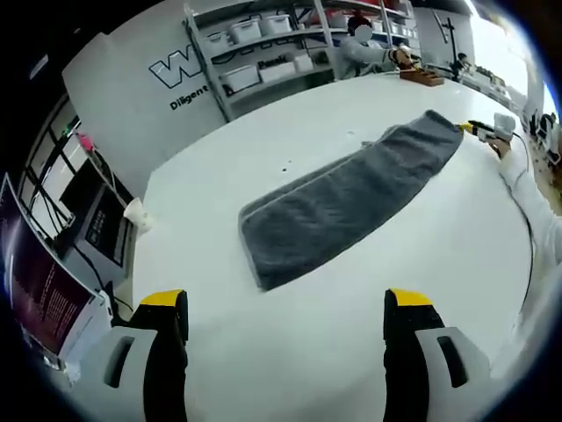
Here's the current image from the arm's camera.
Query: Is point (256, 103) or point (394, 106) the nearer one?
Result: point (394, 106)
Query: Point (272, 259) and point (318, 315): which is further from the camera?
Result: point (272, 259)
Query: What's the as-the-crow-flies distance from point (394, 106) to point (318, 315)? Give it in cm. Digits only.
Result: 73.5
